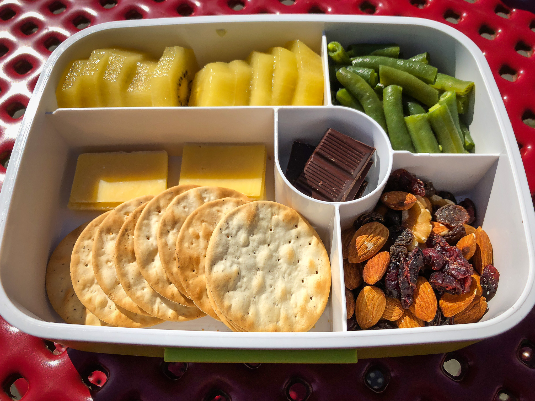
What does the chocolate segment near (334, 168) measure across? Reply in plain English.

0.030 m wide.

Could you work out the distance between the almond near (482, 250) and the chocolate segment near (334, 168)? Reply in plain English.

Best guess: 0.084 m.

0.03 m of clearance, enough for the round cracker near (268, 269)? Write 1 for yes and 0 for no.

0

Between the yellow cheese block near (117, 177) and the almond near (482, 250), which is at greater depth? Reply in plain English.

The more distant is the yellow cheese block.

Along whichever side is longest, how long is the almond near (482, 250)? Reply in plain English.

I'd say 0.022 m.

